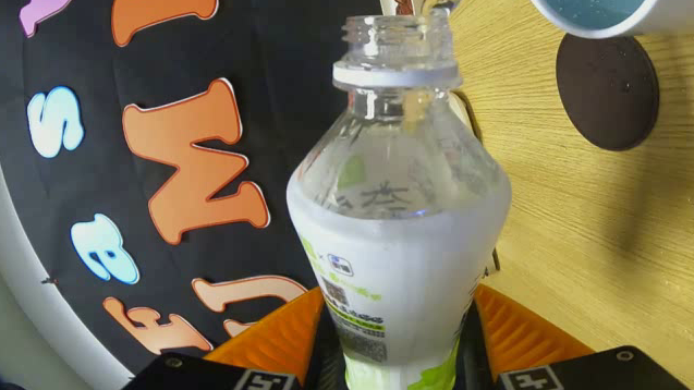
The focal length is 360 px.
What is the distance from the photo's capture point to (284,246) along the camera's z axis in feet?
2.401

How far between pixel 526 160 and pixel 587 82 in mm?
131

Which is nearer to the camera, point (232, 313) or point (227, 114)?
point (227, 114)

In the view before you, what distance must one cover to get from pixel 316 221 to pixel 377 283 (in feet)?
0.076

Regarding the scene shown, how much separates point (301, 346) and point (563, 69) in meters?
0.255

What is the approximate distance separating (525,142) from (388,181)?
0.277 metres

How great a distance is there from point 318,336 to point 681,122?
0.696 ft

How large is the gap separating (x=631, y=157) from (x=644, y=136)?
22 mm

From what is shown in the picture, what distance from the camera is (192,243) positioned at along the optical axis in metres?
0.727

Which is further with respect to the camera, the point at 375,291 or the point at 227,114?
the point at 227,114

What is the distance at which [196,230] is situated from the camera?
719 mm

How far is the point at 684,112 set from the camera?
12.2 cm

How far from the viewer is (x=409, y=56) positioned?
0.076 m

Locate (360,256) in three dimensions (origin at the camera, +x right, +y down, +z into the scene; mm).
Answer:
(3, 16, 82)

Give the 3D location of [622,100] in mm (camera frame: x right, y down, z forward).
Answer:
(171, -61, 167)

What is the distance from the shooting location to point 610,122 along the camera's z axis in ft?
0.606

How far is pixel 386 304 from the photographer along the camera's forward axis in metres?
0.092

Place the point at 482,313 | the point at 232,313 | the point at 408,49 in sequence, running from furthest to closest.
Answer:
the point at 232,313 → the point at 482,313 → the point at 408,49

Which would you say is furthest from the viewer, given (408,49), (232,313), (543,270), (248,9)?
(232,313)

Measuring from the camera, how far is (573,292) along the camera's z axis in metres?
0.298

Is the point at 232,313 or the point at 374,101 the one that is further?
the point at 232,313

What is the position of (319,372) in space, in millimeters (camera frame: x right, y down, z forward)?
(-10, 62, 95)

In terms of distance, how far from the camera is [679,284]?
0.155 m
